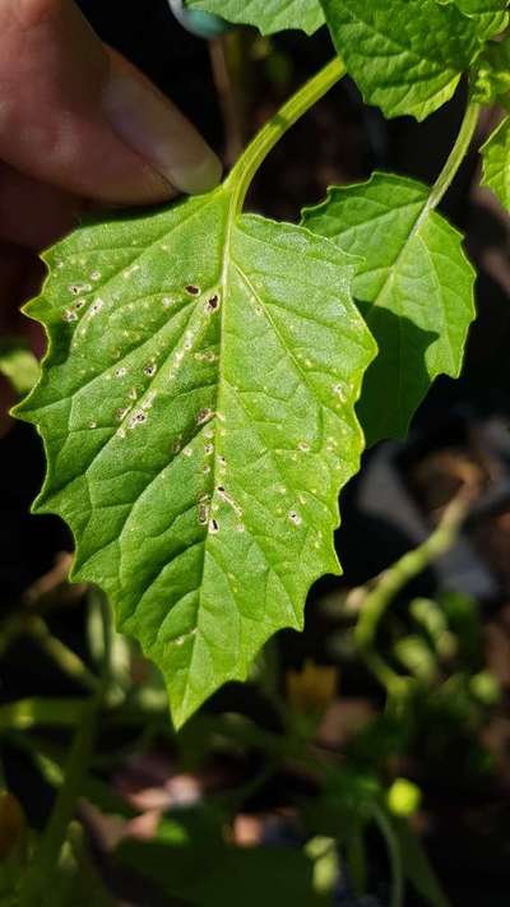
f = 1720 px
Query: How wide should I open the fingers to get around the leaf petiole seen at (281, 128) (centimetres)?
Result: around 0.2cm
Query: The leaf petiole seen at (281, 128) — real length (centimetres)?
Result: around 2.1cm
